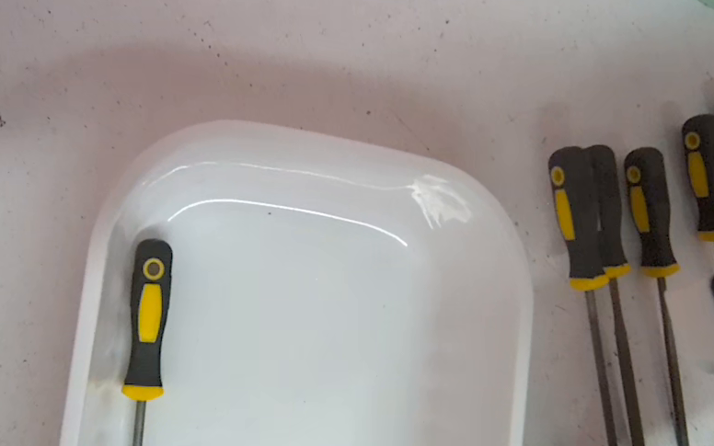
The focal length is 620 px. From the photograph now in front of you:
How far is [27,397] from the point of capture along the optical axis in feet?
0.79

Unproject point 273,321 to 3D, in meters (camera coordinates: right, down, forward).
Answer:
(-0.039, 0.042, 0.274)

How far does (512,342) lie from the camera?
9.88 inches

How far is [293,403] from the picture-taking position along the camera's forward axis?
274mm

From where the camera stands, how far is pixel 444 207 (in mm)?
259

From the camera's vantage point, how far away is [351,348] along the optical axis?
0.28 meters

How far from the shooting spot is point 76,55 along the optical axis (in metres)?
0.26

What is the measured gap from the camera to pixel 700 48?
36.7 centimetres

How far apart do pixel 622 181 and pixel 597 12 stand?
0.09m

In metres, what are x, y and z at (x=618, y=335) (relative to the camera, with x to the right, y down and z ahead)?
(0.131, 0.054, 0.329)

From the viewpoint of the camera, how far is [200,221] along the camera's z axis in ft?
0.88

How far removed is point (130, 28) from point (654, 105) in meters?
0.27

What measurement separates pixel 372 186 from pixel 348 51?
0.07 m

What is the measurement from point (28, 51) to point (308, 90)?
124mm

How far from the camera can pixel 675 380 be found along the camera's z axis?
0.34m

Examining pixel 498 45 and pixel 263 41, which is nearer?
pixel 263 41

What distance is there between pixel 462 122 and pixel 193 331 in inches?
6.36

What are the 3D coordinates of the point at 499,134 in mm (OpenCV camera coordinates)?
(69, -41, 322)

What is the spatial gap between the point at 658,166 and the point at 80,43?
28.2 centimetres
